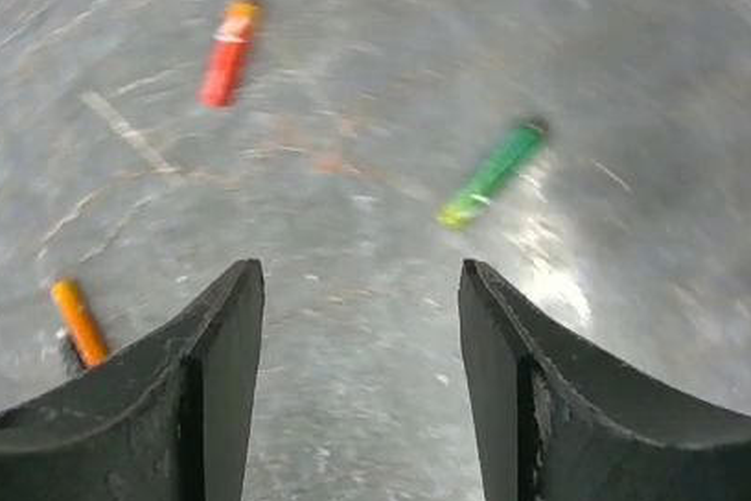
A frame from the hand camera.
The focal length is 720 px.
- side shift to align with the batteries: Right by 4 centimeters.
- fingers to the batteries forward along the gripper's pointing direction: 7 centimeters.
